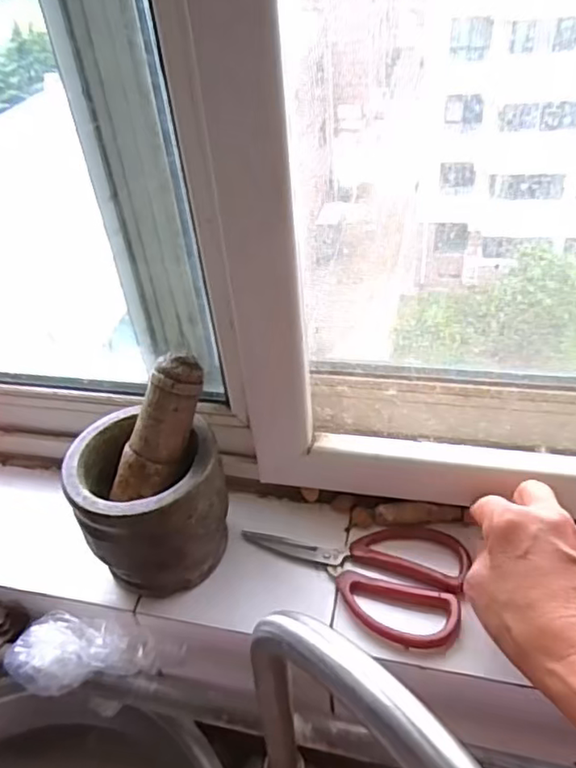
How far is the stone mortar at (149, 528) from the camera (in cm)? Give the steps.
Opposite edges: (138, 406), (138, 592)
True size: about 13.7 cm
Size in pixels = 592 - 406 = 186 px
Focal length: about 610 px
Distance from the camera = focal length * true size / size in pixels = 610 * 13.7 / 186 = 44.9 cm
